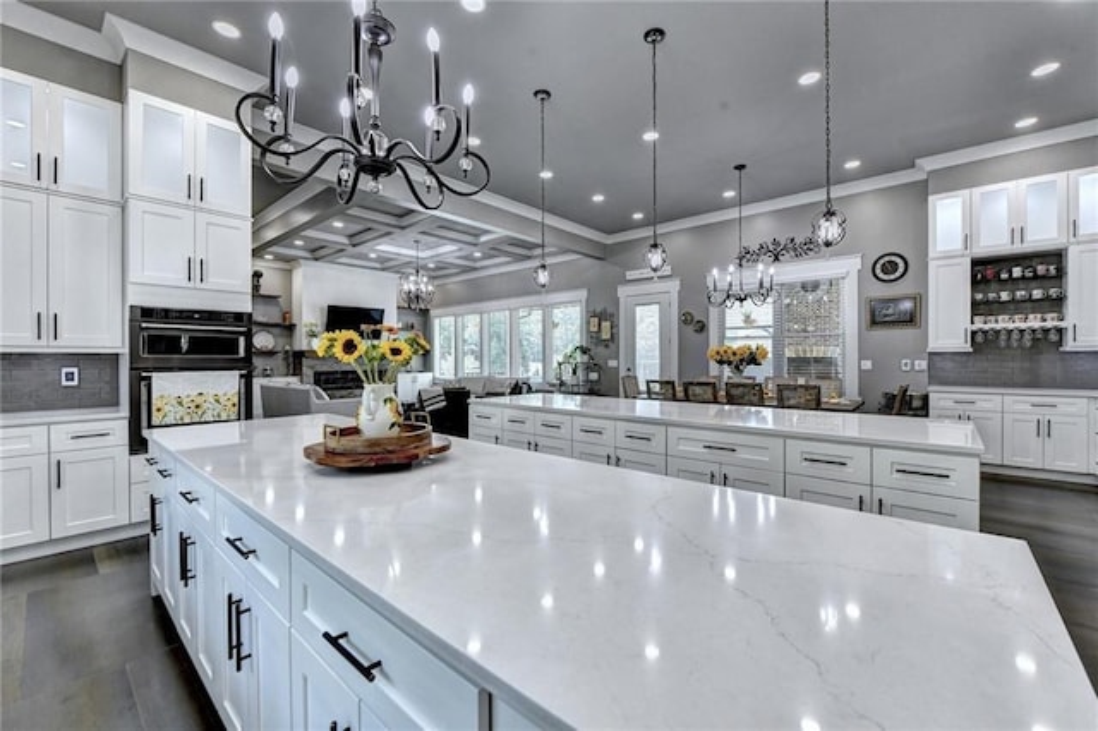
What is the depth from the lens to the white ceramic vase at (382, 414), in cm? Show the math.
Opposite edges: (378, 383), (378, 437)
Real span parallel to the image plane ≈ 20.0 cm
Apparent span = 437 − 383 = 54 px
Focal length ≈ 470 px
Distance from the camera = focal length × real span / apparent span = 470 × 20.0 / 54 = 174.1 cm
